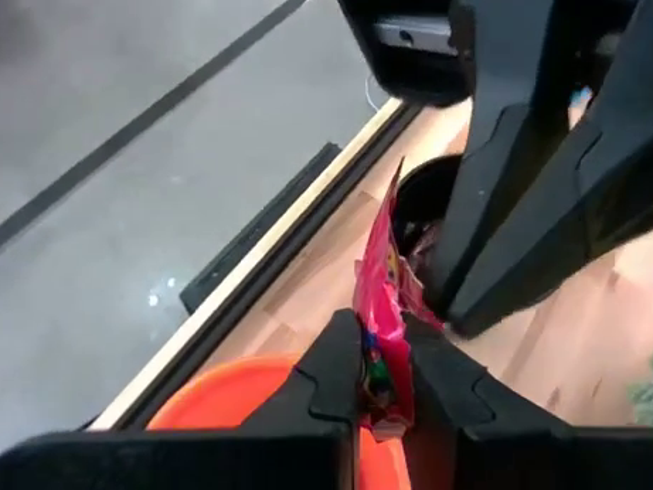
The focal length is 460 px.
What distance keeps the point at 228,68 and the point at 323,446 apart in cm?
198.7

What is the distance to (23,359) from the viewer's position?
4.169ft

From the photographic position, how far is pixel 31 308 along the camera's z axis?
1.348 meters

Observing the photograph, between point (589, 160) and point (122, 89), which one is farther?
point (122, 89)

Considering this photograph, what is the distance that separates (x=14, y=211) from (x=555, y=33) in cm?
179.6

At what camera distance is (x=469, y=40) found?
0.388 ft

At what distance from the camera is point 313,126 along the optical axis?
65.78 inches

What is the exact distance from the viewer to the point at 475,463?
0.051 m

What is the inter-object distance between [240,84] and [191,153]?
1.227ft

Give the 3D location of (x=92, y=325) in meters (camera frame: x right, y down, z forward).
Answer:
(-0.667, 0.229, 1.314)

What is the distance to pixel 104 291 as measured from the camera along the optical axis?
136.8 centimetres

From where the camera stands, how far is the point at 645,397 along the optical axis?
1.110ft

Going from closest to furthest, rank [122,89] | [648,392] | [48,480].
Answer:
[48,480]
[648,392]
[122,89]

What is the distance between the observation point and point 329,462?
1.42 inches

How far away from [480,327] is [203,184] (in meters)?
1.542

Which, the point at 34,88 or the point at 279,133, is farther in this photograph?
the point at 34,88

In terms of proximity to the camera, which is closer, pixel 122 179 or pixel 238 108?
pixel 122 179

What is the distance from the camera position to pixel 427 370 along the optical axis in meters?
0.074

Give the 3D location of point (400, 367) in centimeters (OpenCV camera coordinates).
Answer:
(1.4, 2.2, 8.4)

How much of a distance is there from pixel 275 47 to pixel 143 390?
1770 mm

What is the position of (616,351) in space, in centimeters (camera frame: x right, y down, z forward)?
(27.5, 10.1, 42.3)

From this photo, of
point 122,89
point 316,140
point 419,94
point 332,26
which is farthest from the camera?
point 332,26

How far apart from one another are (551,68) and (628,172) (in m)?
0.031
